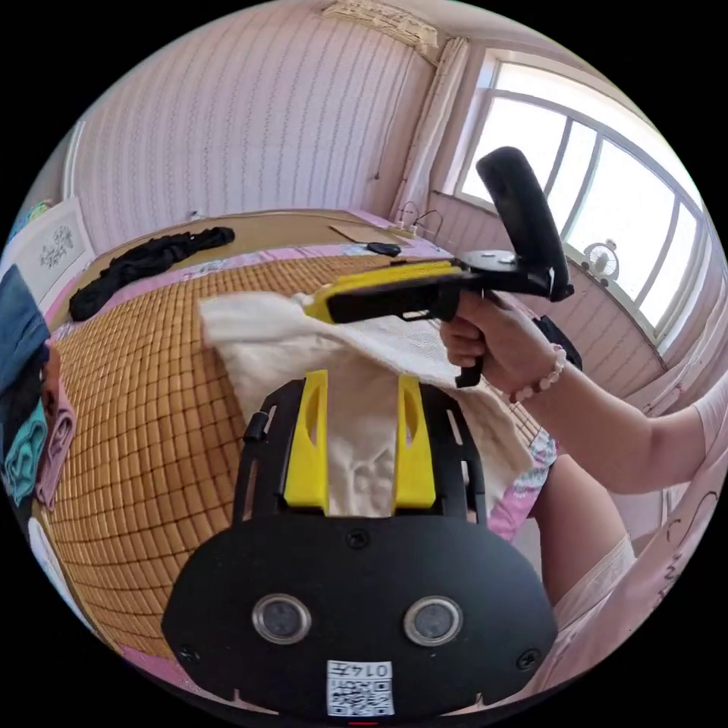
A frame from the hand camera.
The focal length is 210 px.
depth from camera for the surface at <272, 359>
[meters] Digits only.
0.353
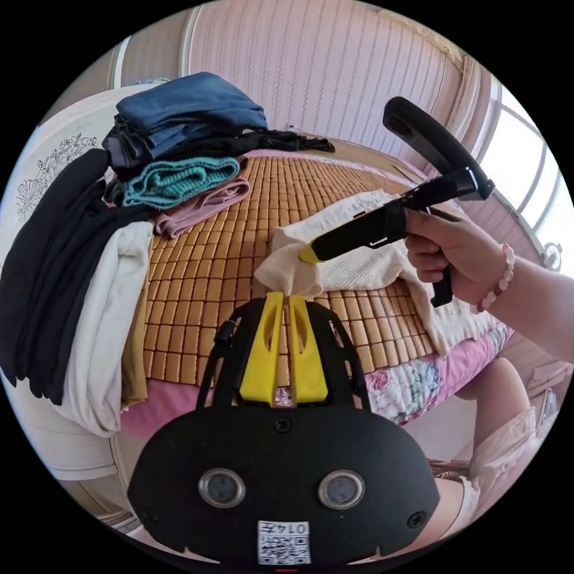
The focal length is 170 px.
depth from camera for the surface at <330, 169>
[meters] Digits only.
0.634
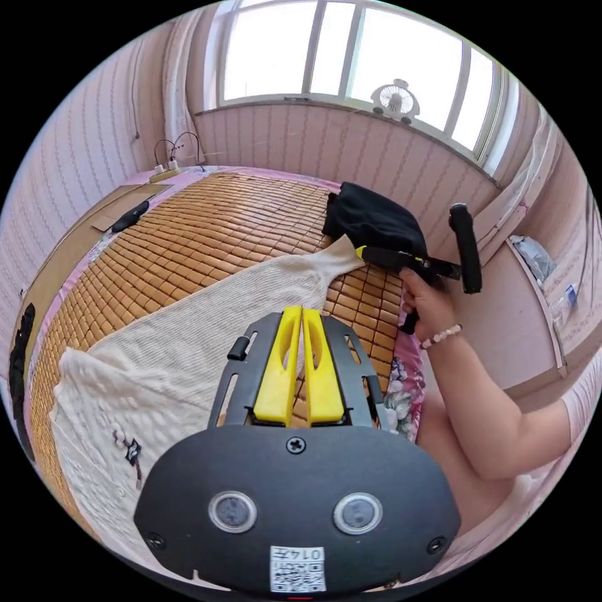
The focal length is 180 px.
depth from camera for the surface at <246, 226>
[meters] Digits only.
0.403
